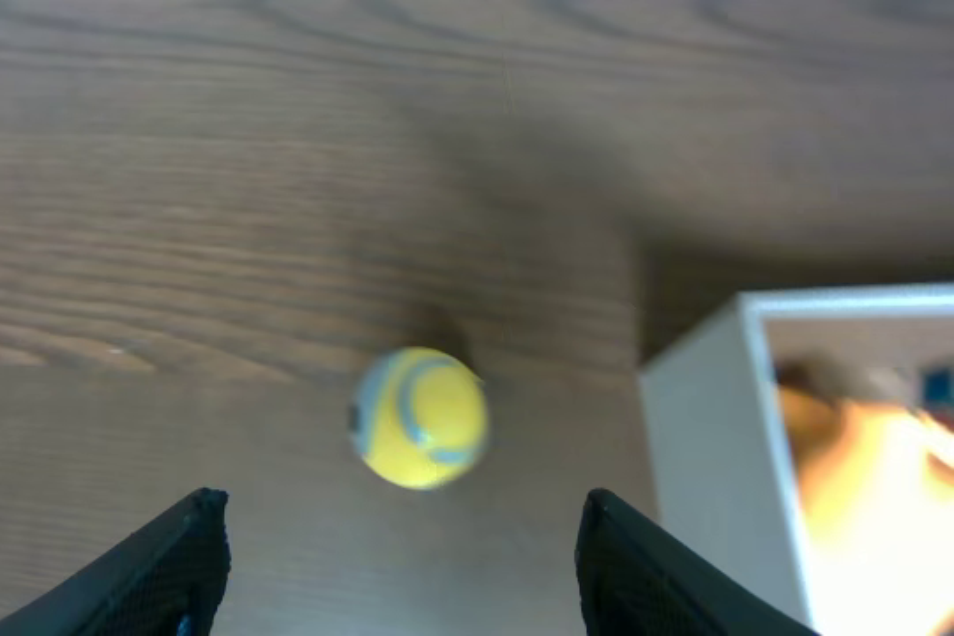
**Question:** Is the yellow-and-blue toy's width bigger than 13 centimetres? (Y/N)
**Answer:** N

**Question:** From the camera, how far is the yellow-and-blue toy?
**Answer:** 22.0 centimetres

